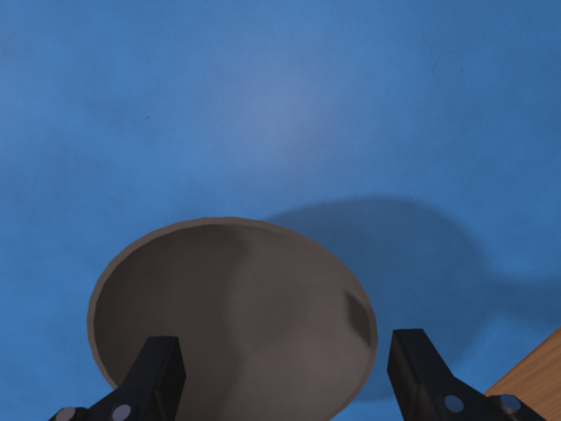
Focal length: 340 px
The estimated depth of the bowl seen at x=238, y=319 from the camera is 0.18 m.
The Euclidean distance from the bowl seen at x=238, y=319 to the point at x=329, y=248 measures 0.06 m.
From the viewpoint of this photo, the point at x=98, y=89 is 0.14 m away.
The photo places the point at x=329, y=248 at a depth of 0.17 m.
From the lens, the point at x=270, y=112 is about 0.14 m away.
